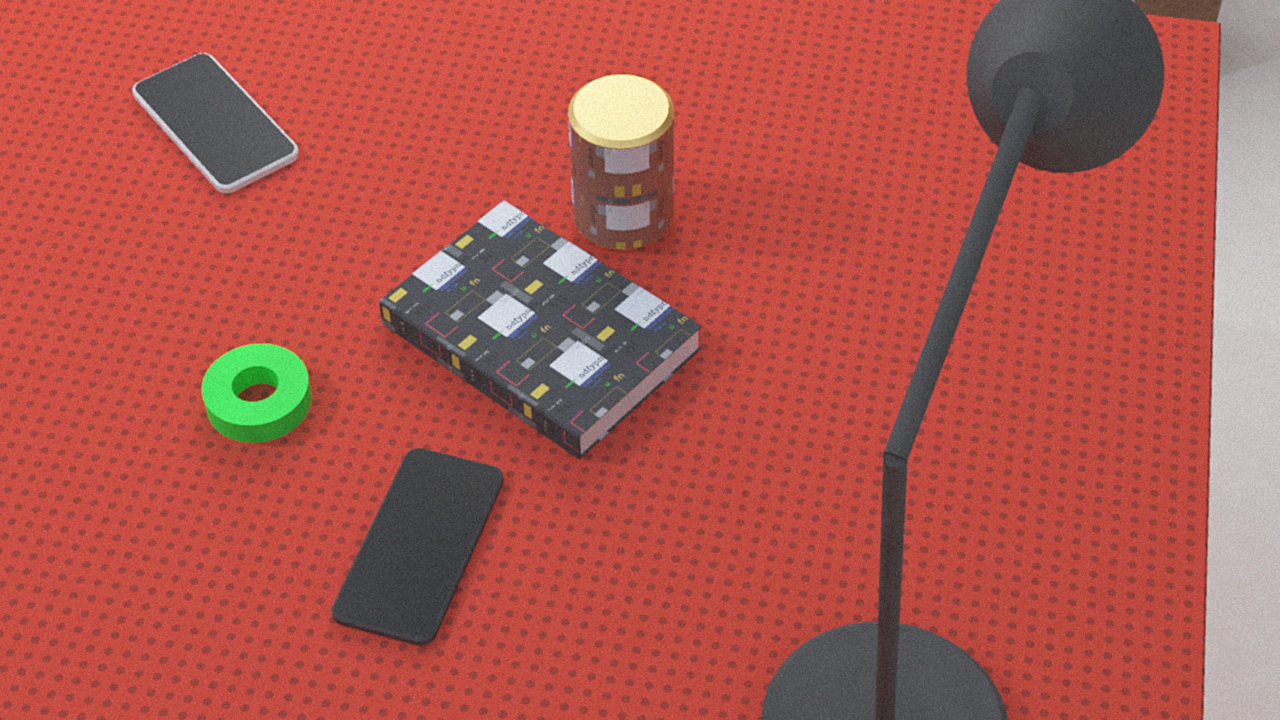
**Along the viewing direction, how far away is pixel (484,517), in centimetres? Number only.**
143

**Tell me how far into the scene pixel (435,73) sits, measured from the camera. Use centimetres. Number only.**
171

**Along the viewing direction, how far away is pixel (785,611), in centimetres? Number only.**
139

